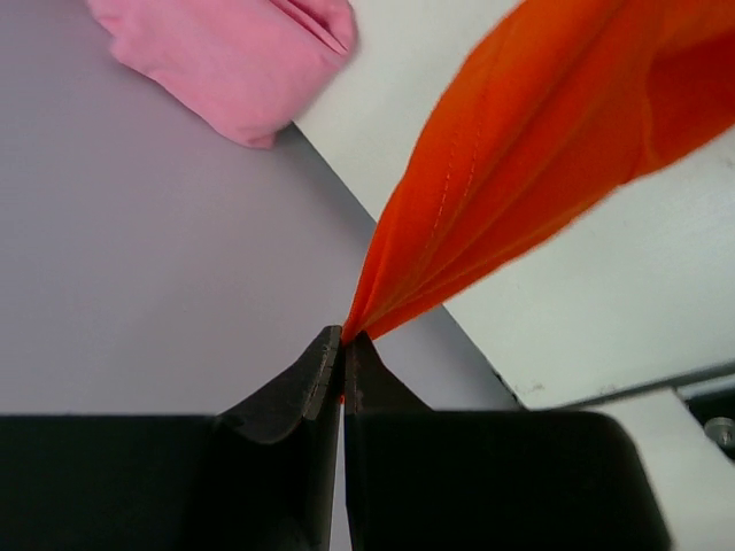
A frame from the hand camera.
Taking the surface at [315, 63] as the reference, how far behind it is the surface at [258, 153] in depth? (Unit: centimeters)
8.3

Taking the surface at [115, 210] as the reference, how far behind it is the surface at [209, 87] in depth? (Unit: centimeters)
6.9

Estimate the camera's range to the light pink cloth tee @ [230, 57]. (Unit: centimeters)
41.7

